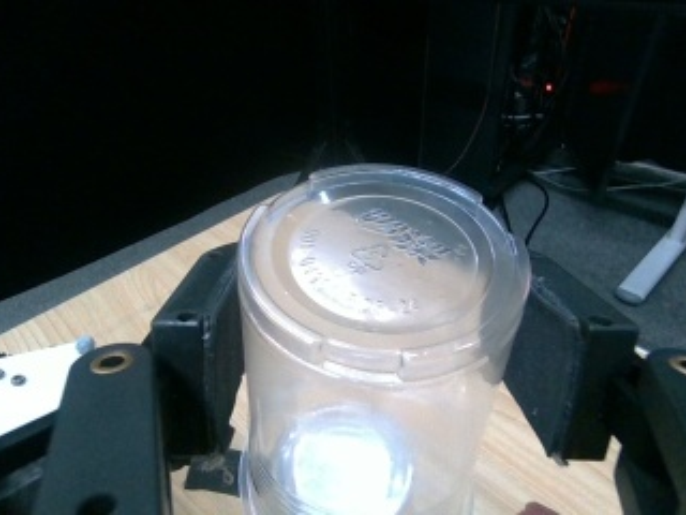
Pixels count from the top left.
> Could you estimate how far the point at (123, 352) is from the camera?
66 millimeters.
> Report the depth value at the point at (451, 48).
1370 millimeters.
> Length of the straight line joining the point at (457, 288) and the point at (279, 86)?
1235 millimeters.
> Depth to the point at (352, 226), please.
86 millimeters.
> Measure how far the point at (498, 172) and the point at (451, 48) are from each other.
515 millimeters.
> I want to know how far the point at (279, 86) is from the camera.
1211 millimeters.
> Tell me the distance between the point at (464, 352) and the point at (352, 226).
30 millimeters.
